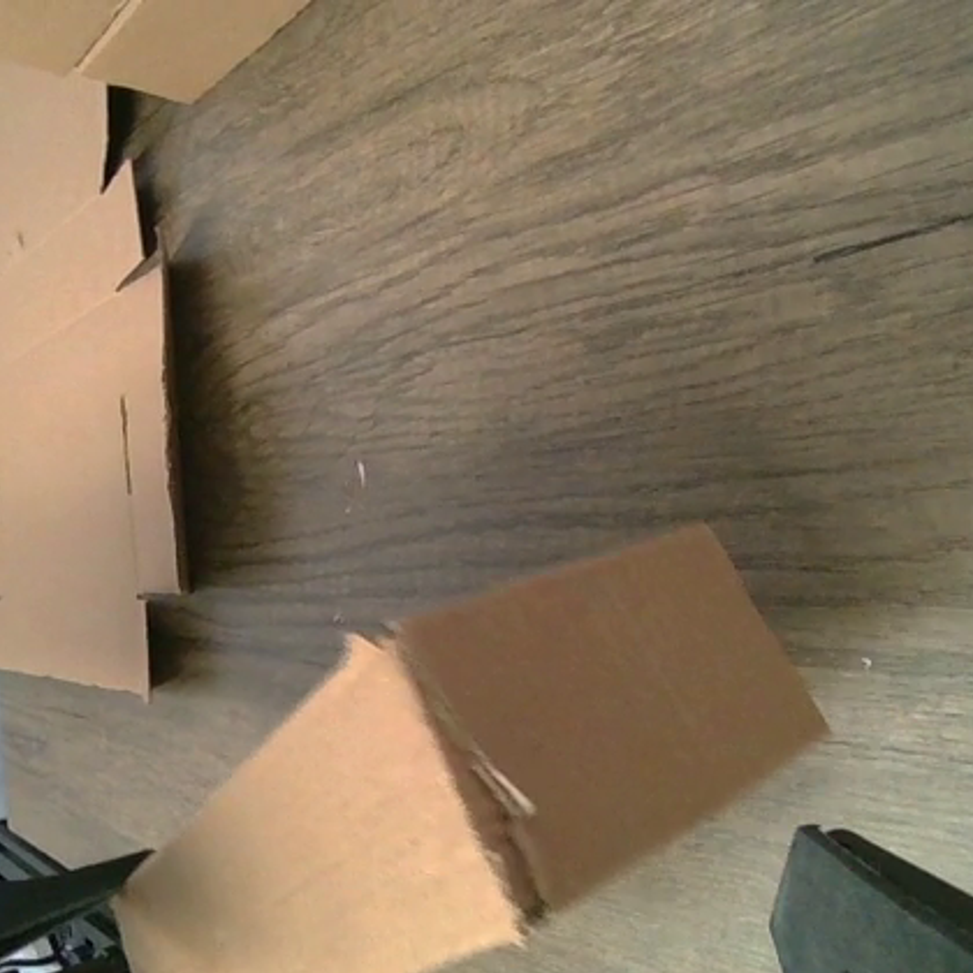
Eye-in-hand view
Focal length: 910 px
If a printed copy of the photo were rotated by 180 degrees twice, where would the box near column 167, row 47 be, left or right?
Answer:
left
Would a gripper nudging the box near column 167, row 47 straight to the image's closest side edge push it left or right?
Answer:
left
